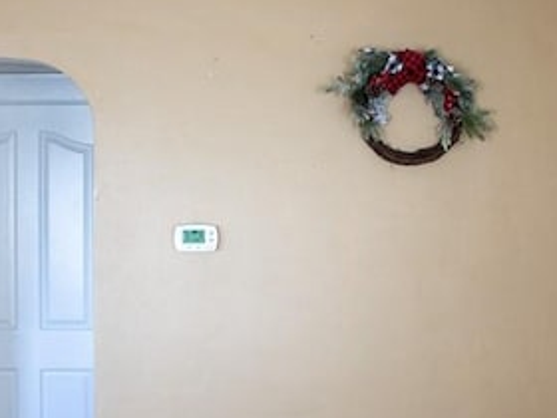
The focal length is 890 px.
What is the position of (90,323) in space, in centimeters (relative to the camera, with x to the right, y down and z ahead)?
(-79, 48, 370)

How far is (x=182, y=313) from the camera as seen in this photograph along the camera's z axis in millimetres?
2884

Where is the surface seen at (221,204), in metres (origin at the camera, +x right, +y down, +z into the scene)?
(-0.19, -0.02, 2.88)

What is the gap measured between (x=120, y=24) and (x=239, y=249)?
83 centimetres

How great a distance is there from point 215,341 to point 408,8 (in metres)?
1.25

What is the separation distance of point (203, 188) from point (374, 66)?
2.19ft

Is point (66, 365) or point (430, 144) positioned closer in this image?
point (430, 144)

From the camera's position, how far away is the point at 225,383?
2.88m

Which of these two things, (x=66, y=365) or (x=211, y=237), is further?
(x=66, y=365)

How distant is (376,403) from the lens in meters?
2.89

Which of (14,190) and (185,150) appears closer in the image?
(185,150)

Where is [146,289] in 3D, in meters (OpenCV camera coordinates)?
(-0.43, 0.26, 2.88)

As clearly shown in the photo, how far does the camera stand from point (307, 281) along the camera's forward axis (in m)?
2.89

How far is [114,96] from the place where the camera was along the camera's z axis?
2879 millimetres

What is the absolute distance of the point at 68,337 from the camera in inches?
145

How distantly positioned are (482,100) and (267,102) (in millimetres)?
695

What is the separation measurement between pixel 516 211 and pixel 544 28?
1.97ft

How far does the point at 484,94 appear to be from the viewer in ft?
9.53

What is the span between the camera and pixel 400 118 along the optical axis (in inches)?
113

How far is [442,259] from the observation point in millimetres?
2903

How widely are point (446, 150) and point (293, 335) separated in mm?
773
